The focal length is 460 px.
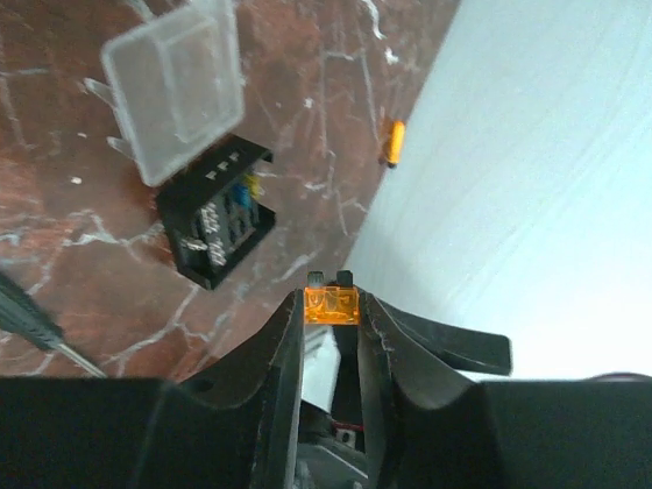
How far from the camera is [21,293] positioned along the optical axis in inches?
8.78

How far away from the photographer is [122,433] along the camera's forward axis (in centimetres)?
3.2

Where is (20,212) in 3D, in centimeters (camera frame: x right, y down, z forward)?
(-14.6, -1.5, 21.7)

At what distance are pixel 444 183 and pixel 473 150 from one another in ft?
0.234

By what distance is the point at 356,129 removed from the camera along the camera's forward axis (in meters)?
0.554

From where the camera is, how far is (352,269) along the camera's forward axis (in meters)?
0.821

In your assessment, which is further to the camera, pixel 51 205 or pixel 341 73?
pixel 341 73

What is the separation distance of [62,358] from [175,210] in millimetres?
115

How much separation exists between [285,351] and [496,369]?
0.197 m

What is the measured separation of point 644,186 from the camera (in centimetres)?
67.8

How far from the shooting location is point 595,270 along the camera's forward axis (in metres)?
0.703

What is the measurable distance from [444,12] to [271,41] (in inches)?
16.83

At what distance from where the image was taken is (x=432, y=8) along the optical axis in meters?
0.604

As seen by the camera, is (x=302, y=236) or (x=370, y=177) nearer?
(x=302, y=236)

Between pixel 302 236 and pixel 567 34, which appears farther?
pixel 567 34

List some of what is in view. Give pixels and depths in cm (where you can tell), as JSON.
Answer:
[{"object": "orange fuse", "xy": [332, 309], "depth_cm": 13.5}, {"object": "clear lid", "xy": [175, 80]}, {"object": "fuse box", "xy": [217, 220], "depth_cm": 32.3}, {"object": "black-handled screwdriver", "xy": [6, 300], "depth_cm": 21.5}]

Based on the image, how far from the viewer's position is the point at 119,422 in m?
0.032

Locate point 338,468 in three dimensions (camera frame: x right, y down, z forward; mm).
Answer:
(5, 92, 187)
